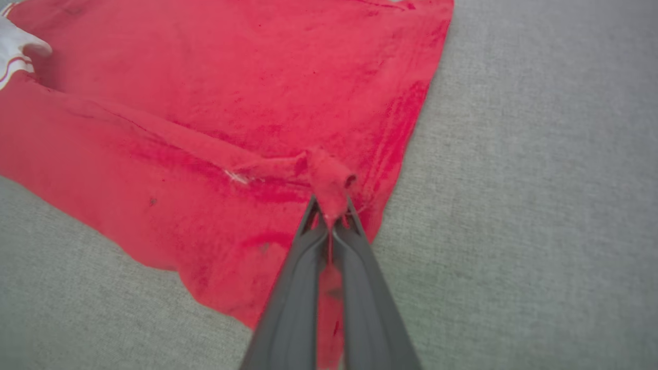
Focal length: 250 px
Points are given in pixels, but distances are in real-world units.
The distance of point (386,252) from point (452,106) is about 10.0 cm.
Of point (377,90) and point (386,252), the camera is farther from point (377,90).
Point (452,106) has a depth from the camera of 15.5 cm.
Of the two, point (467,235) and point (83,197), the one nearest the camera is point (467,235).
From where the picture was taken, point (377,68) is about 16.7 cm away.
The depth of point (570,238) is 12.2 cm.
The 3D distance between point (467,235) and point (377,90) comes to 10.0 cm.
